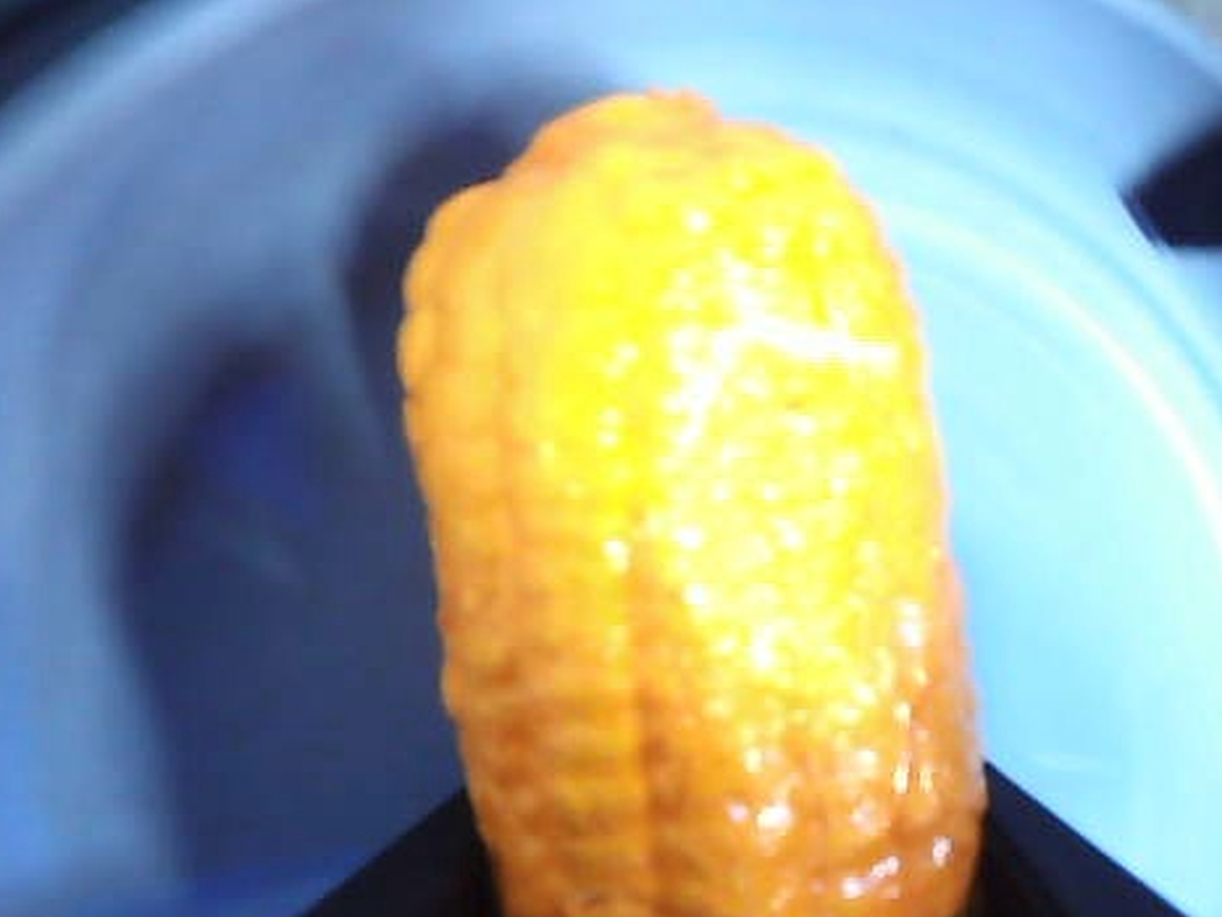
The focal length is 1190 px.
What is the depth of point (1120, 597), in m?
0.187
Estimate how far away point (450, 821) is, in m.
0.106
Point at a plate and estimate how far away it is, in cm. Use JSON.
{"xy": [1197, 605], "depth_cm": 18.9}
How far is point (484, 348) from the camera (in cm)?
9.5
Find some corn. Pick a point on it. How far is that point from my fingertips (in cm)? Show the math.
Where the fingertips would meet: pixel (752, 787), depth ≈ 12.3 cm
Corn: pixel (697, 655), depth ≈ 9.4 cm
Ahead = object depth - fingertip depth = 9.4 - 12.3 = -2.9 cm
Right of the fingertips ≈ -0.5 cm
Down from the fingertips ≈ -1.7 cm
Straight-line distance = √(ahead² + right² + down²) = √((-2.9)² + (-0.5)² + (-1.7)²) = 3.4 cm
